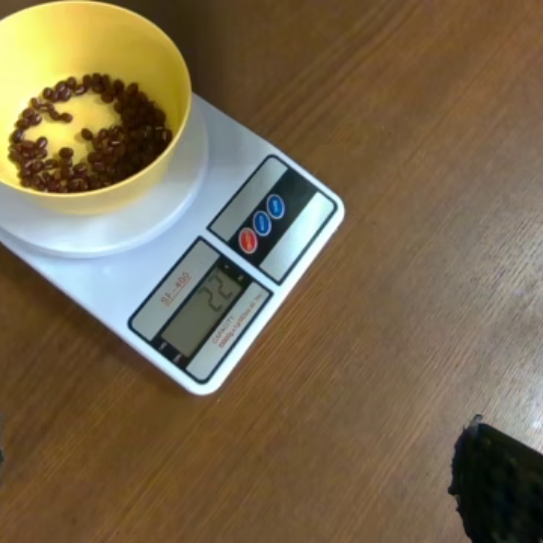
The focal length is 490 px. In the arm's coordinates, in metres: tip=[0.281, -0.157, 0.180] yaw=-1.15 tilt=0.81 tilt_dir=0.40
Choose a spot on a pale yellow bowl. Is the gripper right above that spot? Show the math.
Pale yellow bowl: at (61, 39)
Going straight down, the gripper lands at: (222, 451)
Offset right in the image ≈ -0.097 m
Offset up in the image ≈ 0.220 m
Image right, in the arm's axes = (cos(yaw), sin(yaw)) = (cos(-1.15), sin(-1.15)) = (0.408, -0.913)
Image up, in the arm's axes = (-sin(yaw), cos(yaw)) = (0.913, 0.408)
Move = offset right * image right + offset up * image up = -0.097 * (0.408, -0.913) + 0.220 * (0.913, 0.408) = (0.161, 0.178) m
Target = tip + move = (0.281, -0.157) + (0.161, 0.178) = (0.442, 0.021) m
Length of the move = sqrt(0.161^2 + 0.178^2) = 0.240 m
Lined up (within 0.02 m)? 0.240 >= 0.02, so no
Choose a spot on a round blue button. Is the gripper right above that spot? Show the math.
Round blue button: at (261, 220)
Going straight down, the gripper lands at: (222, 451)
Offset right in the image ≈ 0.022 m
Offset up in the image ≈ 0.134 m
Image right, in the arm's axes = (cos(yaw), sin(yaw)) = (cos(-1.15), sin(-1.15)) = (0.408, -0.913)
Image up, in the arm's axes = (-sin(yaw), cos(yaw)) = (0.913, 0.408)
Move = offset right * image right + offset up * image up = 0.022 * (0.408, -0.913) + 0.134 * (0.913, 0.408) = (0.131, 0.035) m
Target = tip + move = (0.281, -0.157) + (0.131, 0.035) = (0.412, -0.122) m
Length of the move = sqrt(0.131^2 + 0.035^2) = 0.136 m
Lined up (within 0.02 m)? 0.136 >= 0.02, so no
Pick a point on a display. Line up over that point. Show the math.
Display: at (195, 322)
Going straight down, the gripper lands at: (222, 451)
Offset right in the image ≈ -0.017 m
Offset up in the image ≈ 0.070 m
Image right, in the arm's axes = (cos(yaw), sin(yaw)) = (cos(-1.15), sin(-1.15)) = (0.408, -0.913)
Image up, in the arm's axes = (-sin(yaw), cos(yaw)) = (0.913, 0.408)
Move = offset right * image right + offset up * image up = -0.017 * (0.408, -0.913) + 0.070 * (0.913, 0.408) = (0.057, 0.044) m
Target = tip + move = (0.281, -0.157) + (0.057, 0.044) = (0.338, -0.113) m
Length of the move = sqrt(0.057^2 + 0.044^2) = 0.072 m
Lined up already (within 0.02 m)? 0.072 >= 0.02, so no
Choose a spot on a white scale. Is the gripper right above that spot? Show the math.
White scale: at (181, 266)
Going straight down, the gripper lands at: (222, 451)
Offset right in the image ≈ -0.025 m
Offset up in the image ≈ 0.102 m
Image right, in the arm's axes = (cos(yaw), sin(yaw)) = (cos(-1.15), sin(-1.15)) = (0.408, -0.913)
Image up, in the arm's axes = (-sin(yaw), cos(yaw)) = (0.913, 0.408)
Move = offset right * image right + offset up * image up = -0.025 * (0.408, -0.913) + 0.102 * (0.913, 0.408) = (0.083, 0.064) m
Target = tip + move = (0.281, -0.157) + (0.083, 0.064) = (0.364, -0.093) m
Length of the move = sqrt(0.083^2 + 0.064^2) = 0.105 m
Lined up (within 0.02 m)? 0.105 >= 0.02, so no
